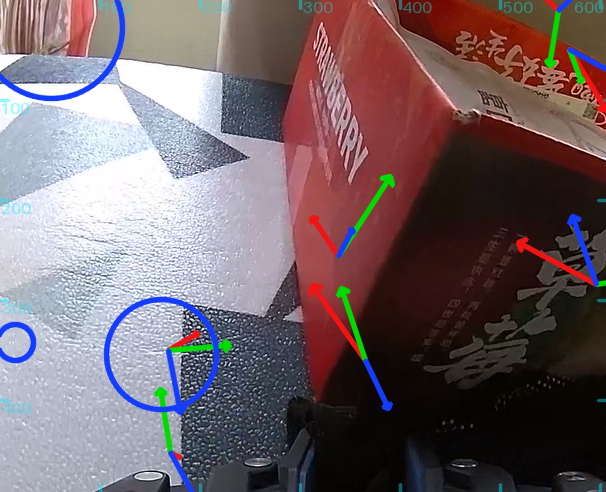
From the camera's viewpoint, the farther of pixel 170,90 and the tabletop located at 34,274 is pixel 170,90.
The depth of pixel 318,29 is 0.28 m.
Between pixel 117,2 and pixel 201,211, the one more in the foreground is pixel 201,211.
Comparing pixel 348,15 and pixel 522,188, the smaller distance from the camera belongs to pixel 522,188.
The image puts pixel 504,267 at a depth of 0.14 m.
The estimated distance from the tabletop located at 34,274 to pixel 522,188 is 0.20 m.
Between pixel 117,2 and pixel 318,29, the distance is 1.42 m.
